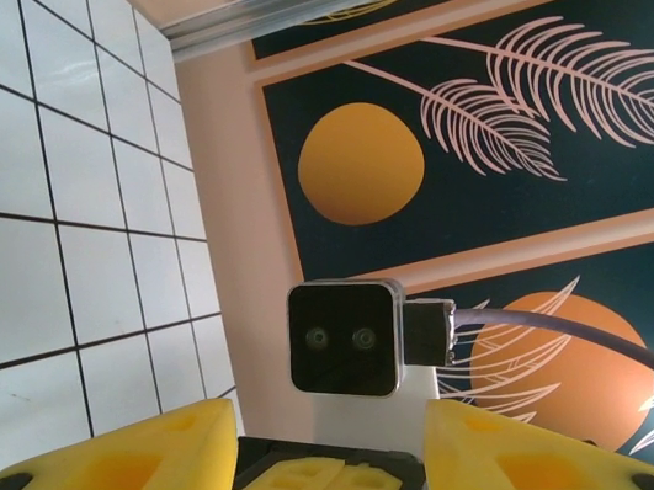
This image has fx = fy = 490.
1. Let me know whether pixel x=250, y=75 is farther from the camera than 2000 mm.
no
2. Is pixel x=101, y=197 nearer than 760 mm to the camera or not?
yes
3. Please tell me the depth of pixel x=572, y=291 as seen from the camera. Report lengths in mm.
That's 645 mm.
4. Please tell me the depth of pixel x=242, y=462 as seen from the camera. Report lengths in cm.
About 17.2 cm.
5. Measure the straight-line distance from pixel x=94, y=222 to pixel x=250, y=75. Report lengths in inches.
About 15.6 in, straight-line.
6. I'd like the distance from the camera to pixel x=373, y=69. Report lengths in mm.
That's 704 mm.
